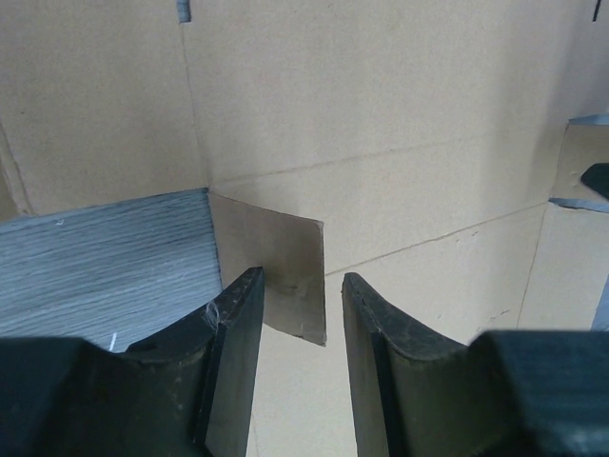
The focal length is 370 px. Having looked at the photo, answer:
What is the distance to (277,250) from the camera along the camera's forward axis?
0.140m

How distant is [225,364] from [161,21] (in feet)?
0.380

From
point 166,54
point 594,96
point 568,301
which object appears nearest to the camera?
point 166,54

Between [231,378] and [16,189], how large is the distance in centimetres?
10.1

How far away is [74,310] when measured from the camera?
0.484 ft

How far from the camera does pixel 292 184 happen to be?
17.4cm

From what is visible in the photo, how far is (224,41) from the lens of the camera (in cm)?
13.9

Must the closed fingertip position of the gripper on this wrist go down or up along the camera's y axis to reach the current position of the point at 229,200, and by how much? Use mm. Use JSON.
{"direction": "up", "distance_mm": 29}

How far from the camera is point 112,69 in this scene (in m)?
0.126

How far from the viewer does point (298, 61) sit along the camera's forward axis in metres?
0.155

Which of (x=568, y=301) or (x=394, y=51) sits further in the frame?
(x=568, y=301)

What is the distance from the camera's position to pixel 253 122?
0.155 m

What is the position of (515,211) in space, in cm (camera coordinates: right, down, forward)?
(15.4, -1.4, 27.2)

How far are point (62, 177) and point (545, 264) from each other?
356 mm

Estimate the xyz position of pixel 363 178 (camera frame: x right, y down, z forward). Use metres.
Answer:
(0.030, -0.027, 0.193)

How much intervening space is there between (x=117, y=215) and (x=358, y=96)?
117mm

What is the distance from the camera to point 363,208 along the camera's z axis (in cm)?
20.0

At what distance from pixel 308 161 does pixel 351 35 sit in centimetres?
5.7

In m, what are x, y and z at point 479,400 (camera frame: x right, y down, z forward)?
(0.018, 0.018, 0.039)

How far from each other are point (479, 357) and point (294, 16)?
0.488ft

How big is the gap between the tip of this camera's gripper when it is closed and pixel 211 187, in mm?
51

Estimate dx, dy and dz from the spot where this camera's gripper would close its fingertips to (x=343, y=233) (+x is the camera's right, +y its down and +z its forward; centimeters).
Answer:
(2.3, -1.5, 5.0)

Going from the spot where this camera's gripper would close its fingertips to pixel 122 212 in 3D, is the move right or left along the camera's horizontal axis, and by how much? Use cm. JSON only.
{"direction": "left", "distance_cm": 6.8}

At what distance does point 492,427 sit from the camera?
0.120 ft

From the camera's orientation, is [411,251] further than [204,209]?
Yes

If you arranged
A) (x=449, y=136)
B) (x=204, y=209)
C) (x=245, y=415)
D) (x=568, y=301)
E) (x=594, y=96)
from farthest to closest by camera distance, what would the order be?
(x=568, y=301) > (x=594, y=96) > (x=449, y=136) > (x=204, y=209) > (x=245, y=415)

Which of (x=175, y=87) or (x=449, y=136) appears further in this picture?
(x=449, y=136)
